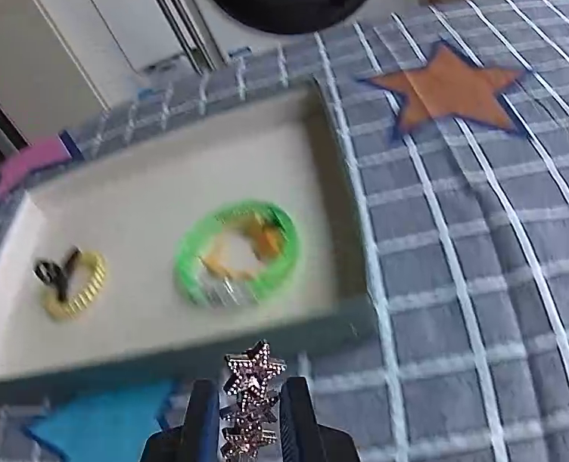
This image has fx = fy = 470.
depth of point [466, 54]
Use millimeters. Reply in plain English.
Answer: Point [466, 54] appears at a camera distance of 376 mm.
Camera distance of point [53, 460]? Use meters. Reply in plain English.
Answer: Measured from the camera, point [53, 460] is 0.230 m away.
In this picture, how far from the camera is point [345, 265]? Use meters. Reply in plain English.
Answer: The range from the camera to point [345, 265] is 0.263 m.
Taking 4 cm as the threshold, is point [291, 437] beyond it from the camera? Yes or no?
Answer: Yes
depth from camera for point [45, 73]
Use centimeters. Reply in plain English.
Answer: Point [45, 73] is at a depth of 98.6 cm.
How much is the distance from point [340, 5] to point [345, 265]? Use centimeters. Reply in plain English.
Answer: The actual distance between point [340, 5] and point [345, 265] is close to 115.5 cm.
